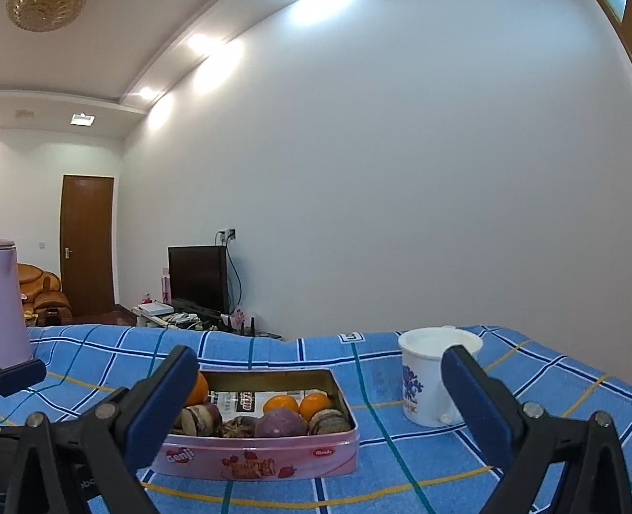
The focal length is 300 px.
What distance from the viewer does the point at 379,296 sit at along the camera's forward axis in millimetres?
1339

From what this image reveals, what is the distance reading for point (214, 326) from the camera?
5.593 ft

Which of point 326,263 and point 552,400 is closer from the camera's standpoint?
point 552,400

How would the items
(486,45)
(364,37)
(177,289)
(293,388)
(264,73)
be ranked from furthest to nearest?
(177,289), (264,73), (364,37), (486,45), (293,388)

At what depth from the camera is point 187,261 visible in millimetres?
2063

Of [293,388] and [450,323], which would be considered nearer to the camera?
[293,388]

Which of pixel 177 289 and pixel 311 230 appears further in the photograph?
pixel 177 289

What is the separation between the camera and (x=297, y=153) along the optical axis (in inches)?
63.60

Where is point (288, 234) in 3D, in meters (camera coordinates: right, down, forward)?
(-0.154, -0.129, 1.659)

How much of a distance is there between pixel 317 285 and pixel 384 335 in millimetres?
1116

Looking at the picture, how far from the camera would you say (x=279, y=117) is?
5.578 feet

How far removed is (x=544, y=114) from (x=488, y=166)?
36.4 centimetres

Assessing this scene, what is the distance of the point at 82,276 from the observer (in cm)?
333.6

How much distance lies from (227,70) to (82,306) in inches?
148.60

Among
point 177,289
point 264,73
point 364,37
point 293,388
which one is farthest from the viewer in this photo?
point 177,289

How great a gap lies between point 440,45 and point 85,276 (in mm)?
4828

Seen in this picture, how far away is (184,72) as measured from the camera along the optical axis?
2.52m

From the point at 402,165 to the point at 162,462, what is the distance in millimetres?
1326

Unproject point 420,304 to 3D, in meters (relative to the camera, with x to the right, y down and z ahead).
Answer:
(0.458, 0.207, 1.218)

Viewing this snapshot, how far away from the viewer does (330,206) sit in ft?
4.90

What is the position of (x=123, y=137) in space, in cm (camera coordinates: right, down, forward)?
(-312.0, -195.4, 374.0)

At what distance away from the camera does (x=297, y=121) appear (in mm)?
1608

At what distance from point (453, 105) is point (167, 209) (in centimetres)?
257.5
